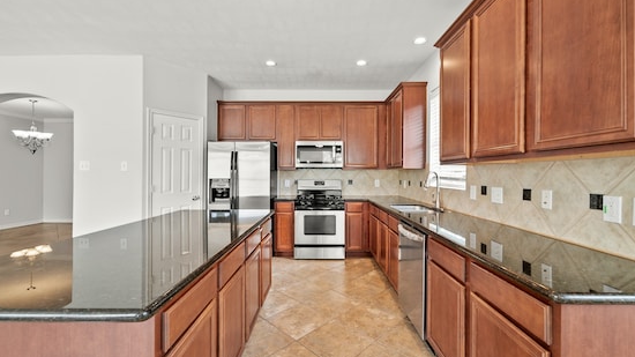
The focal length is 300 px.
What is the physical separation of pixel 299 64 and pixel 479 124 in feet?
8.75

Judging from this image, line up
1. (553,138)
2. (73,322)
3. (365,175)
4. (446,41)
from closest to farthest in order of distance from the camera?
1. (73,322)
2. (553,138)
3. (446,41)
4. (365,175)

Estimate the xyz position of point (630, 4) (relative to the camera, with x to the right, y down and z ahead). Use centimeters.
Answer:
(101, -56, 96)

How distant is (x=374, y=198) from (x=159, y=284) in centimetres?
392

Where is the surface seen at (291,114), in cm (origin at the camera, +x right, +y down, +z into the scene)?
(-40, -100, 474)

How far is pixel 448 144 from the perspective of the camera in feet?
7.31

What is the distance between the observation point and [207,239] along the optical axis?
157 cm

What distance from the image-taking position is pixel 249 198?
4223mm

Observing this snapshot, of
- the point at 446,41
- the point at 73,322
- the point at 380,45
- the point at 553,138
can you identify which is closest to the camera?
the point at 73,322

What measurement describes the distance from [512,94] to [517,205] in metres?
0.81

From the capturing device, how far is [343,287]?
3259 millimetres

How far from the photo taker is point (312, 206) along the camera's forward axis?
441 centimetres

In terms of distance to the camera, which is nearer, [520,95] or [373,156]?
[520,95]

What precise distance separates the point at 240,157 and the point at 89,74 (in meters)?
2.05

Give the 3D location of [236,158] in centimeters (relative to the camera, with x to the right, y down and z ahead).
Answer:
(-113, -27, 421)

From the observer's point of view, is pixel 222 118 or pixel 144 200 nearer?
pixel 144 200

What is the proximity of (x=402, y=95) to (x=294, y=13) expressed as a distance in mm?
1690

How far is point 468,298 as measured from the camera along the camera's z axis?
4.88 ft

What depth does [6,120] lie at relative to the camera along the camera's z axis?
22.2 feet

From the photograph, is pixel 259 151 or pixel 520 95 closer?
pixel 520 95

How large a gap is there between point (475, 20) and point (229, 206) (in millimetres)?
3505

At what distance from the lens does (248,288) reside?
204 centimetres

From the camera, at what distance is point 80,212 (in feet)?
12.3
